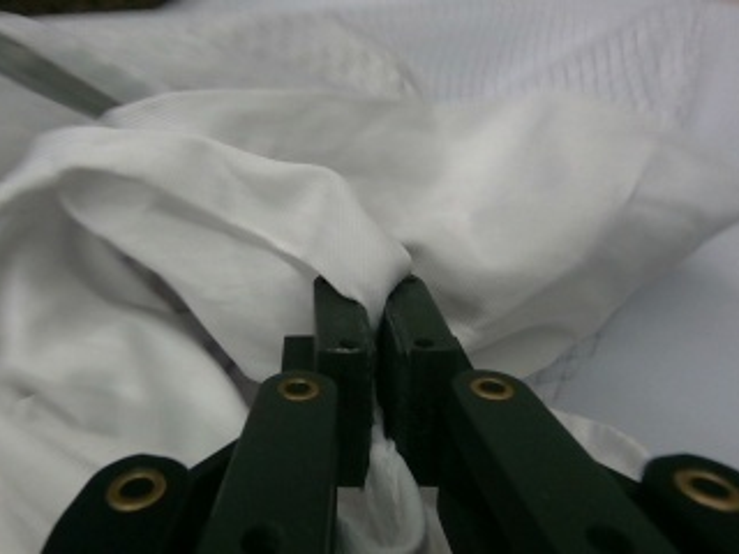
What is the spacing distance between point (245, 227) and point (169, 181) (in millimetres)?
18

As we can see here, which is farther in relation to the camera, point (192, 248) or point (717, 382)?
point (717, 382)

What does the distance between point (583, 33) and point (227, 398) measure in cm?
25.4

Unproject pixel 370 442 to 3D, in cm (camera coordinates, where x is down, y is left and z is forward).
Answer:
(2.6, 0.0, 8.1)

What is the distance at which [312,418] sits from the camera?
2.60 inches

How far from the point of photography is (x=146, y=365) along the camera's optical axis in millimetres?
112

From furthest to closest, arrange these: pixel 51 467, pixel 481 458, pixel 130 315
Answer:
pixel 130 315 → pixel 51 467 → pixel 481 458

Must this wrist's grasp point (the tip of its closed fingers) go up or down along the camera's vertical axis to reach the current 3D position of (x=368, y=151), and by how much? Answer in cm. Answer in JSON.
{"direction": "up", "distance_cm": 4.1}

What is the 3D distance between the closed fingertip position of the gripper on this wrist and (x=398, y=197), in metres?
0.036

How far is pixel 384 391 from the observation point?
0.286 feet

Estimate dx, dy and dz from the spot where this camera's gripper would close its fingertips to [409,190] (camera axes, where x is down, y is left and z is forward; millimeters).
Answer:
(-29, -13, 22)

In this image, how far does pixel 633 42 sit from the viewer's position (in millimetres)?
255

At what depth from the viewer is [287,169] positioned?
0.107 metres

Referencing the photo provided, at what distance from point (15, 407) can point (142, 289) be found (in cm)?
3.8

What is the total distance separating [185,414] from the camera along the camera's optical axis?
4.10 inches

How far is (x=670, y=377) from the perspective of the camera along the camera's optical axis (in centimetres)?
15.7

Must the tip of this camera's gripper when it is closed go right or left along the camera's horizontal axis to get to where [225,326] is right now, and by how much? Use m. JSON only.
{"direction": "left", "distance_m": 0.028}

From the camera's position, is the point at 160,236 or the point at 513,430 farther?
the point at 160,236

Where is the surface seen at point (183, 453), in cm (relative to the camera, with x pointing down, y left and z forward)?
(3.5, 3.7, 9.7)

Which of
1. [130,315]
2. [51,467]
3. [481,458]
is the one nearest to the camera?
[481,458]

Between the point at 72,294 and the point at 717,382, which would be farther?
the point at 717,382

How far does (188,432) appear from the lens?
101 millimetres

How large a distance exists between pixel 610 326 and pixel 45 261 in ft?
0.534

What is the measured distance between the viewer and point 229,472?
5.7 cm

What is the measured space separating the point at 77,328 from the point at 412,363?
8.5 centimetres

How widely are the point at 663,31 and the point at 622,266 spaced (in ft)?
0.600

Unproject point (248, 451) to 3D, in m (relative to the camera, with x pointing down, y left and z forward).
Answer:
(0.021, 0.015, 0.060)
